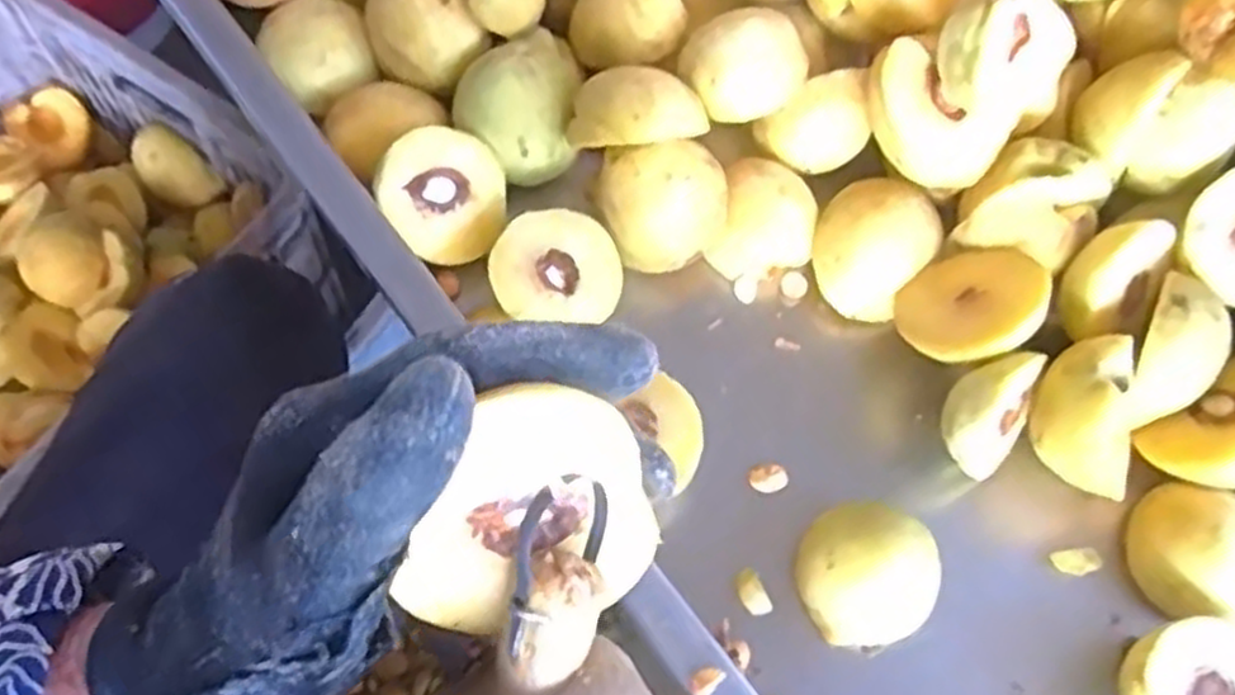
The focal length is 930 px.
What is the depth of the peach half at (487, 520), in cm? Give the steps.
Endpoints: (409, 538), (660, 538)
Actual span ~ 6.4 cm
Span in the image = 660 - 409 = 251 px
Distance from the camera = focal length * actual span / span in the image = 930 * 6.4 / 251 = 23.7 cm
